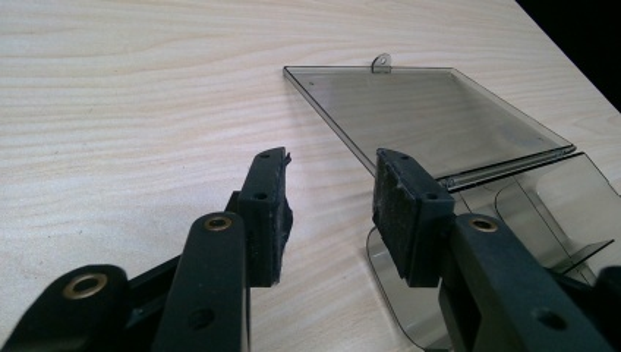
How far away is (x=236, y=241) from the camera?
69mm

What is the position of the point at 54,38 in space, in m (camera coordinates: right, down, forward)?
(-0.137, -0.074, 0.169)

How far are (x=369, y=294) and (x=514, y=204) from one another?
5.99 inches

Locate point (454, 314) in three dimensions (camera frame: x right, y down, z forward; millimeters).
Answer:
(33, 32, 73)

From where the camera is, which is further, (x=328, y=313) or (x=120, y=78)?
(x=120, y=78)

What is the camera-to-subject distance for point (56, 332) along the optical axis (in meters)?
0.049

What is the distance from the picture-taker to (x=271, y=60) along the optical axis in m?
0.223

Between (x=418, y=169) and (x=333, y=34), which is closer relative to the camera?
(x=418, y=169)

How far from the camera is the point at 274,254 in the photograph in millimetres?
84

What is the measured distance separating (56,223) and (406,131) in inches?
8.43

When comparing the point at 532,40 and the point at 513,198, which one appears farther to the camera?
the point at 532,40

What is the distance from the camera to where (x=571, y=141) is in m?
0.332

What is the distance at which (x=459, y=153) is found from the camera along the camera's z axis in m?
0.247

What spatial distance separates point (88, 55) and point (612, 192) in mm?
337

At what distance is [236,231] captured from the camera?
7.3cm

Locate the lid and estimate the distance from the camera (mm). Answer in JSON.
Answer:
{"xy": [431, 119], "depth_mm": 259}

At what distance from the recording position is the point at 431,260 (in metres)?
0.084

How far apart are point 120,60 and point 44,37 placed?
0.121ft
